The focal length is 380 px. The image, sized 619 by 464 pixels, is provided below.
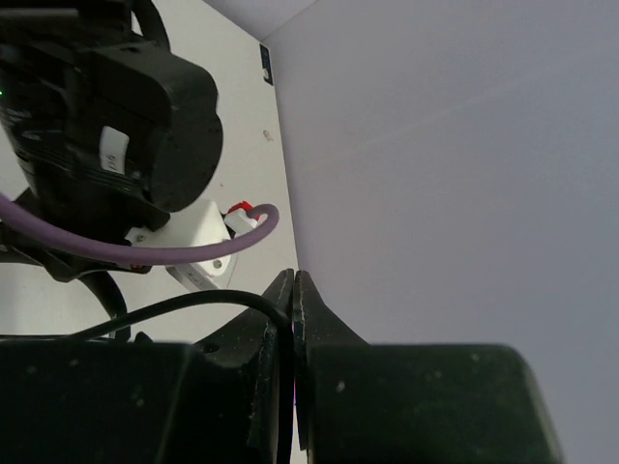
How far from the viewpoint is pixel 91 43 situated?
0.563 ft

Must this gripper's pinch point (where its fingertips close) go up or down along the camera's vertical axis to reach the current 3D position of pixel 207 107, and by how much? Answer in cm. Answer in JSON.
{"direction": "up", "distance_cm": 7.9}

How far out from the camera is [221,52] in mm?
814

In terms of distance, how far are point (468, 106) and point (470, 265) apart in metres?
0.286

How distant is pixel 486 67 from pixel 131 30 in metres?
0.648

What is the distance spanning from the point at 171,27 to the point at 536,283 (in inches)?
31.10

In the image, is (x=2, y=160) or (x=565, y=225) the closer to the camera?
(x=2, y=160)

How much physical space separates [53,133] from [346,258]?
64.7 cm

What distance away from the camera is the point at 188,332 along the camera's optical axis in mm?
580

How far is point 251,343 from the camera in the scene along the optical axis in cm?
7.9

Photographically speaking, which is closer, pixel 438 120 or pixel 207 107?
pixel 207 107

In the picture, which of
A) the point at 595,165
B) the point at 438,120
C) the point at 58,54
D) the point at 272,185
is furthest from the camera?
the point at 272,185

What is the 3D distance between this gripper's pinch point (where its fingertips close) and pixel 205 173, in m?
0.092

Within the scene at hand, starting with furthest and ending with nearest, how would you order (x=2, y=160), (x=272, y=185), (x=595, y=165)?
(x=272, y=185) > (x=595, y=165) > (x=2, y=160)

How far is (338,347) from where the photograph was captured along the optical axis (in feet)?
0.118

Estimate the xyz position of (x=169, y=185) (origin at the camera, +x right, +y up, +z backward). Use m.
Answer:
(-0.069, 0.026, -0.186)

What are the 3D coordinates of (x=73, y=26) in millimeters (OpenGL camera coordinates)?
(-113, 101, -179)

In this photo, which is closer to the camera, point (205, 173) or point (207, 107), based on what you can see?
point (207, 107)

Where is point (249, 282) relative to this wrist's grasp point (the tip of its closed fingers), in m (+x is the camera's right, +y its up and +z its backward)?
(-0.108, -0.068, -0.562)

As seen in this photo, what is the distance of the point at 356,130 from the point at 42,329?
2.133ft

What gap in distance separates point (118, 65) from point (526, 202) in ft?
2.067

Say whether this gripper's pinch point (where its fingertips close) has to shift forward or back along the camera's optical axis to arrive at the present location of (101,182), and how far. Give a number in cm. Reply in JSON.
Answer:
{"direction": "forward", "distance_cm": 4.4}

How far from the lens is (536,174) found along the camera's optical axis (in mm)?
611

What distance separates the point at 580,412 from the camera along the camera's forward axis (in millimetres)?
549

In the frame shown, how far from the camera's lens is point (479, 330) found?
0.636m

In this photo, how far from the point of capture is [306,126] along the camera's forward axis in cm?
89.1

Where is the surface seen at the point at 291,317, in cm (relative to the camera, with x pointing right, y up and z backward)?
(-0.5, -2.1, -9.8)
